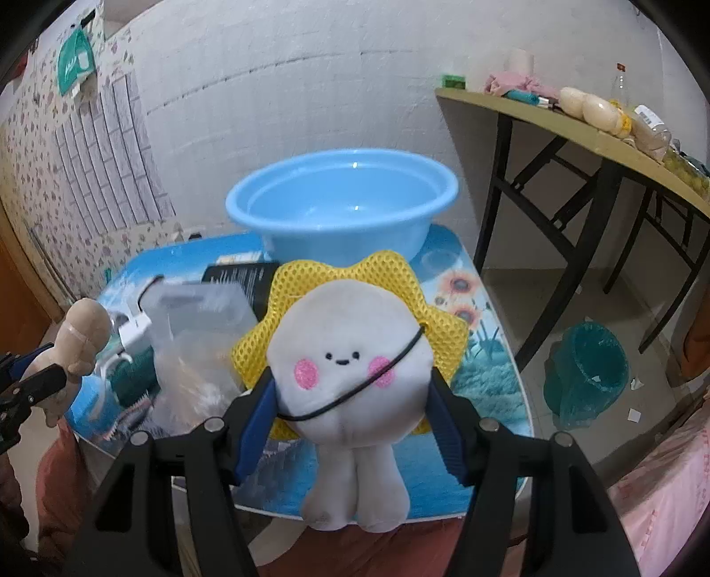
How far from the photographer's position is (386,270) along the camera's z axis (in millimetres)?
130

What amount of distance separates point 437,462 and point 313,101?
2.591 feet

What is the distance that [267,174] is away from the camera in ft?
1.080

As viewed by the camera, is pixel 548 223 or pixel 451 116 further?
pixel 451 116

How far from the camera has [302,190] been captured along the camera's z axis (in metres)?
0.367

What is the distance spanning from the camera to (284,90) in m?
0.557

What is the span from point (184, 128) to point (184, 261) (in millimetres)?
575

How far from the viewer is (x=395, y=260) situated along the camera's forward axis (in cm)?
12.9

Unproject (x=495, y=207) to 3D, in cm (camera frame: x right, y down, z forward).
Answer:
(42.0, -26.7, 68.6)

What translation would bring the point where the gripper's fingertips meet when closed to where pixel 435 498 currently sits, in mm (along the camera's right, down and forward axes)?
(51, 88, 2)

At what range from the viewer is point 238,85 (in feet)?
1.738

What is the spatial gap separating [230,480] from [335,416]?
4.7cm

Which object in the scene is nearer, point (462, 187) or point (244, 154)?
point (244, 154)

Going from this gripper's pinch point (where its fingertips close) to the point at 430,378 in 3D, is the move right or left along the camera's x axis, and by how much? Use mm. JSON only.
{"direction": "right", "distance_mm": 31}

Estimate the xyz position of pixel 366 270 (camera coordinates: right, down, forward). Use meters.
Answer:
(0.007, -0.014, 0.132)

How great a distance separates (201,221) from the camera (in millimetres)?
836

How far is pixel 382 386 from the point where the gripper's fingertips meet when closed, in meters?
0.033

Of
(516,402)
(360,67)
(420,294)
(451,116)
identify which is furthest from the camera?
(451,116)

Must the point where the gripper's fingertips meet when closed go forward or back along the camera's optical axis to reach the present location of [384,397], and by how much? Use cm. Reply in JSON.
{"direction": "back", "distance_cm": 3.2}

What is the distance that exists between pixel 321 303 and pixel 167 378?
0.128 m

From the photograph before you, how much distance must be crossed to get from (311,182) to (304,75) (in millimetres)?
453

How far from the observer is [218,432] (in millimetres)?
70

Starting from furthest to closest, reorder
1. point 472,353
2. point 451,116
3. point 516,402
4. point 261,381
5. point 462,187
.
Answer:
1. point 462,187
2. point 451,116
3. point 472,353
4. point 516,402
5. point 261,381

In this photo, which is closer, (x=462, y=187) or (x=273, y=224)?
(x=273, y=224)

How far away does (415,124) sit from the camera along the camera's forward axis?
63.3 cm

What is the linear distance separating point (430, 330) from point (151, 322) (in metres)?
0.252

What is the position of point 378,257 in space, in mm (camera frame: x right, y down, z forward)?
(13, -20, 132)
